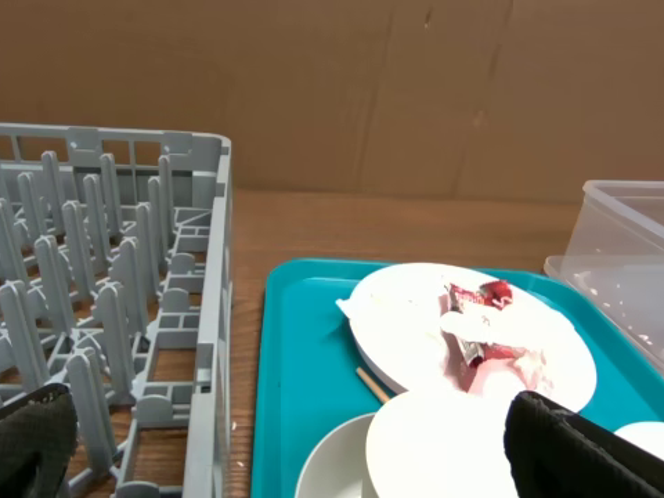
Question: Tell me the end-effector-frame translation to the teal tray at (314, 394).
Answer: Right 1.5 centimetres, then down 15.3 centimetres, then forward 16.3 centimetres.

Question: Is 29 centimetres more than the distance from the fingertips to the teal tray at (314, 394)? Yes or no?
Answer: Yes.

